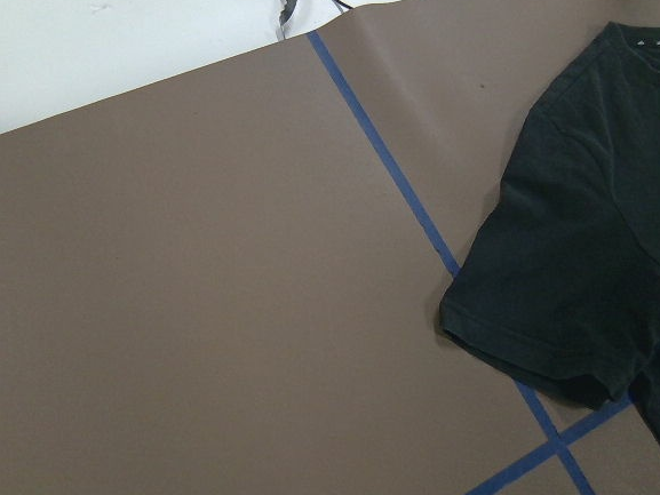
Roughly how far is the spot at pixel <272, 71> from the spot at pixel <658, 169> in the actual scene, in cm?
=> 35.4 centimetres.
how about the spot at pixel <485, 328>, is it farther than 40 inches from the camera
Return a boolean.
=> False
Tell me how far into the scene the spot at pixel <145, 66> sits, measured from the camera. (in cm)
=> 57.1 centimetres.
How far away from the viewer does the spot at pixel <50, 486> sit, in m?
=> 0.343 metres.
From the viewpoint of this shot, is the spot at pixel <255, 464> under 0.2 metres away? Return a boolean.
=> False
